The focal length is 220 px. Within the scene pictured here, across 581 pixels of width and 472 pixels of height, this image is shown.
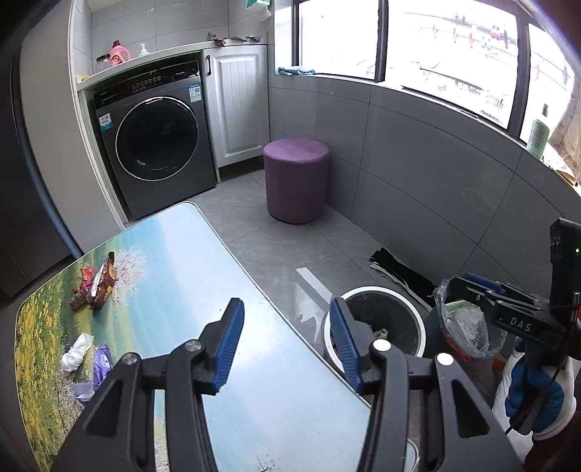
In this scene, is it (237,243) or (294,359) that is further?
(237,243)

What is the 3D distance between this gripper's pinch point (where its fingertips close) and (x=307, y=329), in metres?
0.646

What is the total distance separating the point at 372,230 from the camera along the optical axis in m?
1.023

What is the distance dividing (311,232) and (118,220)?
1099 millimetres

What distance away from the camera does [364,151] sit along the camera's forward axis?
0.854 meters

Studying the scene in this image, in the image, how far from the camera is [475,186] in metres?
0.512

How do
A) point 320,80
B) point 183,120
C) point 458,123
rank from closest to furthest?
point 458,123 → point 320,80 → point 183,120

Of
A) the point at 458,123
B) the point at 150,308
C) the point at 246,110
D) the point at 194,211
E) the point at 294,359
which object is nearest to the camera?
the point at 294,359

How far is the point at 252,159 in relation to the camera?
1.614 m

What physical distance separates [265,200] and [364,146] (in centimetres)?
63.6

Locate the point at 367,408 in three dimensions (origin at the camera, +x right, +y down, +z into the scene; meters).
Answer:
(0.085, 0.174, 0.179)

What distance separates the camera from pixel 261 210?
1192 mm

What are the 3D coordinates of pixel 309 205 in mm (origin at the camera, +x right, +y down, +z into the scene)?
(105, -185, 1043)

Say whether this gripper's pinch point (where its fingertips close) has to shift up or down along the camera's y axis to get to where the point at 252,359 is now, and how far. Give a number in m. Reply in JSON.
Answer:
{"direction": "down", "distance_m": 0.094}

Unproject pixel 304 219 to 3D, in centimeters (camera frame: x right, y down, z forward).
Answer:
(8.4, -12.6, 108.8)

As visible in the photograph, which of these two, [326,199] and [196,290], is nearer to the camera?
[196,290]

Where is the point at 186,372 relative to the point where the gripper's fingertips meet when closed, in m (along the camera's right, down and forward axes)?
(-0.034, 0.008, -0.070)

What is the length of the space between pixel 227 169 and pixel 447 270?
1.517m

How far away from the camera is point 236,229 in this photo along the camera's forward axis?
108.5 centimetres

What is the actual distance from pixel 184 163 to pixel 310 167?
2.457ft

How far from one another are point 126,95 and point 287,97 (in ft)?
2.907

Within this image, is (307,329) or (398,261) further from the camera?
(398,261)

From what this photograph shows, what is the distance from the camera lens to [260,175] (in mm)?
1484

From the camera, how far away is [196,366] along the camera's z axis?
6.9cm

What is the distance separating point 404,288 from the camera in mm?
817

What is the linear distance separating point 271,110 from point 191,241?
4.083 feet

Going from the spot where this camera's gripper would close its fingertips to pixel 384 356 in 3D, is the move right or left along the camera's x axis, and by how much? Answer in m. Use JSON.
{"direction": "right", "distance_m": 0.036}
